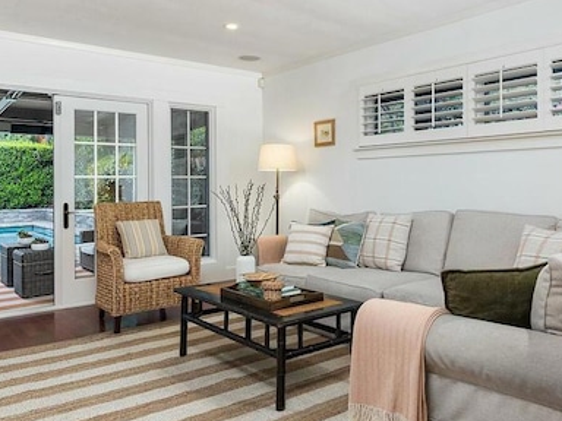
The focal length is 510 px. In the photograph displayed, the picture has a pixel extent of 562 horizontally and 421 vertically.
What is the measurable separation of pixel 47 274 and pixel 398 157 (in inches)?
148

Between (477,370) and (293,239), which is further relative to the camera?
(293,239)

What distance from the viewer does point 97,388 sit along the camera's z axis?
9.55ft

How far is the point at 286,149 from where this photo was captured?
529 centimetres

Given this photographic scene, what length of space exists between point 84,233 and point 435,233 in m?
3.31

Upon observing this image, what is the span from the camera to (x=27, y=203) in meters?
10.0

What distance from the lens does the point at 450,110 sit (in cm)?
385

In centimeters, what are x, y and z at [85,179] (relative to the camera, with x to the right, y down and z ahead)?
(-180, -29, 510)

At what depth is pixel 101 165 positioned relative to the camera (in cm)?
519

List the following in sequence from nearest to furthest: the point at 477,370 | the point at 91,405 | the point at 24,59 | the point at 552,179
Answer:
the point at 477,370, the point at 91,405, the point at 552,179, the point at 24,59

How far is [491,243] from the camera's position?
3293 mm

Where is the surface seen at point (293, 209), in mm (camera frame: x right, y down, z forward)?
(150, -7, 5589)

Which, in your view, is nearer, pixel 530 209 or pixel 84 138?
pixel 530 209

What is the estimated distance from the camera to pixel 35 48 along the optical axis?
15.7ft

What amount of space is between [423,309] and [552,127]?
6.95 ft

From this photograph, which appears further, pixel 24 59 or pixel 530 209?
pixel 24 59

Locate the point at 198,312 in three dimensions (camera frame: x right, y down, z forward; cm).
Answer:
(-51, 65, 335)

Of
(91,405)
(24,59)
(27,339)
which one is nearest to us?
(91,405)

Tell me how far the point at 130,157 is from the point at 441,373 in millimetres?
4370

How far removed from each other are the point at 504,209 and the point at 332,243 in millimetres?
1343

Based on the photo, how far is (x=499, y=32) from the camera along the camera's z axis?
3536mm

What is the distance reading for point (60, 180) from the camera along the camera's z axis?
16.2 feet

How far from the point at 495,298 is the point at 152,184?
4325 millimetres
